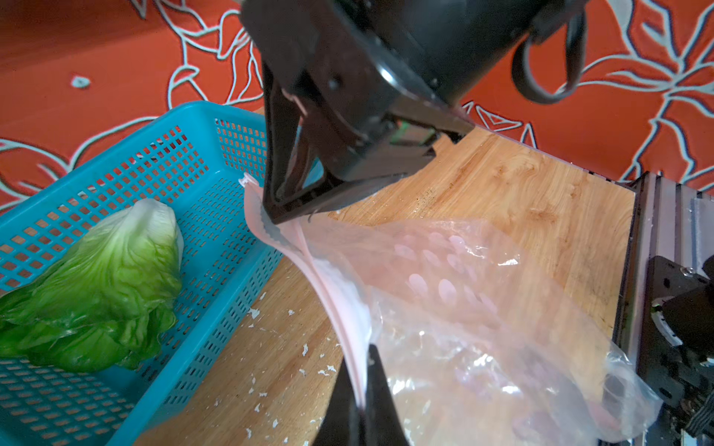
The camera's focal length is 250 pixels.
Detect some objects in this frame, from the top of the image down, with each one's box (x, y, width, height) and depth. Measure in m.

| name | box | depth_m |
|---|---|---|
| blue plastic basket | [0, 102, 281, 344] | 0.395 |
| green lettuce | [0, 199, 183, 173] | 0.216 |

